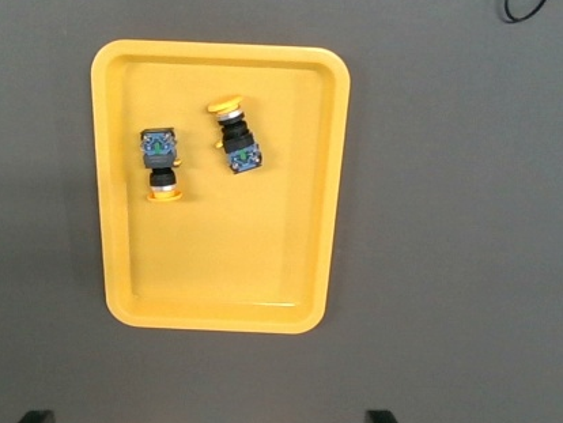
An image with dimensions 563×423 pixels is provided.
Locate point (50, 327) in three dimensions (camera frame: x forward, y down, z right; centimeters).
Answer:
(65.9, 15.2, -30.3)

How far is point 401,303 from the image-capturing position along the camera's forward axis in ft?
2.213

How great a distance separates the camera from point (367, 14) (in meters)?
0.562

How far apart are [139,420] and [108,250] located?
27.4cm

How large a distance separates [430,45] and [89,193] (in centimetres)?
41.2

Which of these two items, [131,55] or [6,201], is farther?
[6,201]

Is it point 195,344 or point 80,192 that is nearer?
point 80,192

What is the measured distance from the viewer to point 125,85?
0.566 m

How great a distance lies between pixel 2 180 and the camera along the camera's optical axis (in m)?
0.594

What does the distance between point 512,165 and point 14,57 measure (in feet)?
1.852

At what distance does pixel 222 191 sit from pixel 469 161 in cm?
28.3

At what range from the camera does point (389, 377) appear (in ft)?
2.327

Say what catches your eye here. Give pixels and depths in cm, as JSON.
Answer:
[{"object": "yellow tray", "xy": [219, 283], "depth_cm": 65.2}]

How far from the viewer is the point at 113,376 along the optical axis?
688mm

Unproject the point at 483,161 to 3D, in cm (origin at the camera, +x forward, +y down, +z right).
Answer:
(62.0, -5.6, 22.7)

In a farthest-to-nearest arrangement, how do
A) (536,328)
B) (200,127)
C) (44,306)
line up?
(536,328)
(44,306)
(200,127)

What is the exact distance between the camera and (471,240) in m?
0.650

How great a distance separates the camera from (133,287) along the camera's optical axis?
0.646 meters
